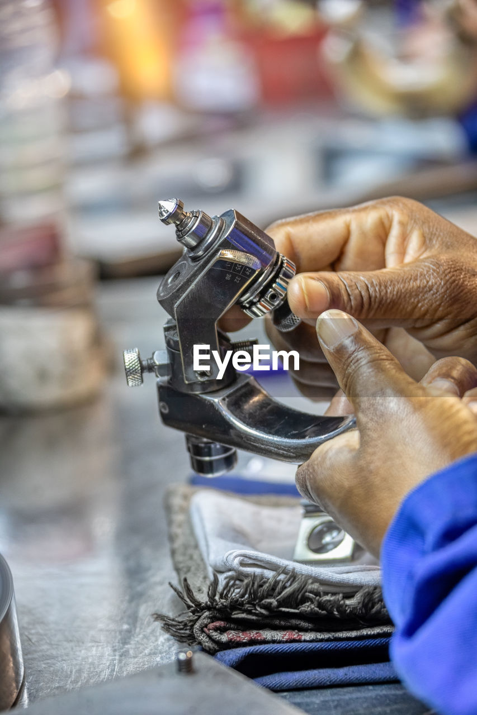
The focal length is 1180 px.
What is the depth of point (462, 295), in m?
0.580
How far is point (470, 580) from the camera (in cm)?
41.9
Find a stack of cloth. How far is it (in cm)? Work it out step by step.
Location: (272, 595)
Edge pixels: (166, 511), (392, 681)
Size in the image = √((392 - 166)² + (681 - 511)²) = 283 px
Actual size ≈ 12.8 cm
Distance from the camera = focal length · actual size / size in the image = 1180 · 12.8 / 283 = 53.4 cm
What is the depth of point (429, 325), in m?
0.590
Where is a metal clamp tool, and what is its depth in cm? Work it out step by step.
Location: (193, 321)
Edge pixels: (201, 211), (234, 465)
Size in the image = √((234 - 201)² + (465 - 211)²) = 256 px
Actual size ≈ 11.4 cm
Distance from the camera = focal length · actual size / size in the image = 1180 · 11.4 / 256 = 52.5 cm
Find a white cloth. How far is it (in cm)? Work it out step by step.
Location: (264, 542)
Edge pixels: (190, 512), (379, 585)
Size in the image = √((379 - 190)² + (585 - 512)²) = 203 px
Actual size ≈ 10.3 cm
Distance from the camera = focal length · actual size / size in the image = 1180 · 10.3 / 203 = 59.9 cm
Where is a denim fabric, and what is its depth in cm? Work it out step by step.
Location: (313, 663)
Edge pixels: (221, 662), (390, 663)
Size in the image = √((390 - 221)² + (663 - 662)²) = 169 px
Actual size ≈ 7.4 cm
Distance from the camera = focal length · actual size / size in the image = 1180 · 7.4 / 169 = 51.7 cm
